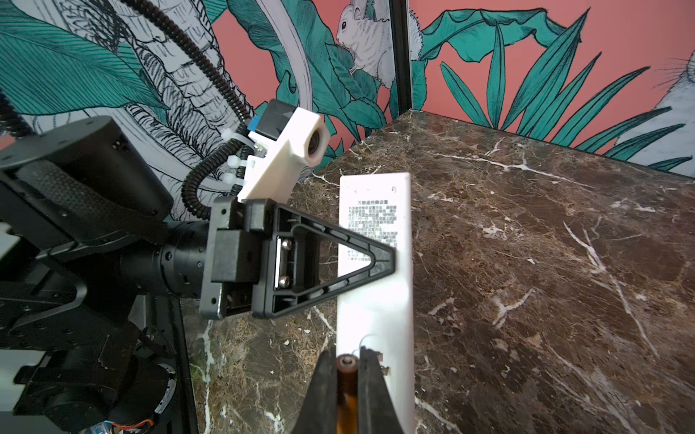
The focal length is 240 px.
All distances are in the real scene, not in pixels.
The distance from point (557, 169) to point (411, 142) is 11.3 inches.
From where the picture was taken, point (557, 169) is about 16.5 inches away.
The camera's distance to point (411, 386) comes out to 5.6 inches.
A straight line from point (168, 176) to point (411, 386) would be 21.7 inches long.
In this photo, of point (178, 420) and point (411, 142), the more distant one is point (411, 142).
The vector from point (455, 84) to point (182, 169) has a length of 25.6 inches.
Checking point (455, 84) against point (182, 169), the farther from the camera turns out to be point (455, 84).
